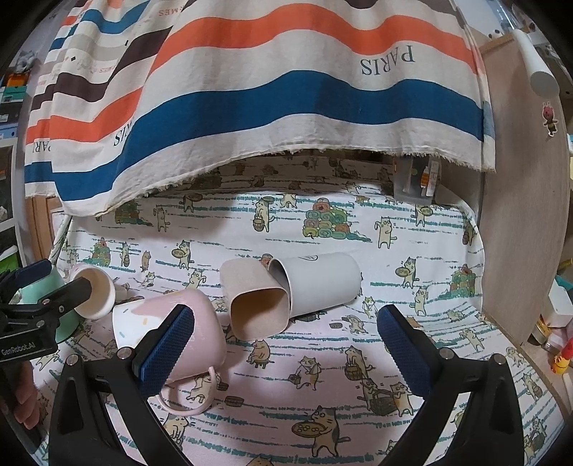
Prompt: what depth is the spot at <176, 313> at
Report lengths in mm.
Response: Roughly 94 mm.

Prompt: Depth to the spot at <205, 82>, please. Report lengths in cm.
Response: Roughly 22.1 cm.

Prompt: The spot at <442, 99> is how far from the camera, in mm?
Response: Roughly 207 mm.

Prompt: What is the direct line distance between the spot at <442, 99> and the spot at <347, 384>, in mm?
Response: Roughly 384 mm.

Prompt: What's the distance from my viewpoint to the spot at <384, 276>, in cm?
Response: Roughly 33.7 cm.

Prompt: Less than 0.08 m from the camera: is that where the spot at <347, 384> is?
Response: No.

